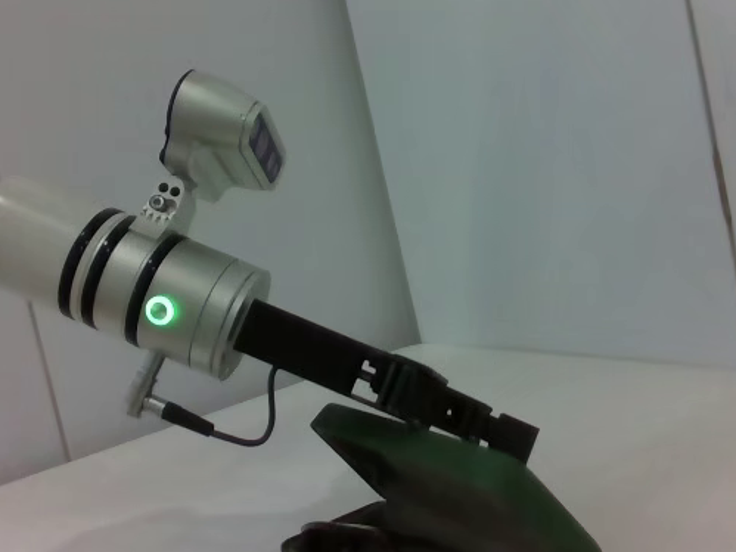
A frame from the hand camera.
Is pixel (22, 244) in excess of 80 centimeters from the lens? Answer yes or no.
no
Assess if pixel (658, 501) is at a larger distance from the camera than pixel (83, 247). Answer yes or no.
yes
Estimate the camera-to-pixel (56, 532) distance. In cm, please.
62.2 centimeters
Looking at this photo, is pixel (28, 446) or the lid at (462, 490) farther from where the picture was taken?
pixel (28, 446)
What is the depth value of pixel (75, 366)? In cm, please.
81.1 centimeters
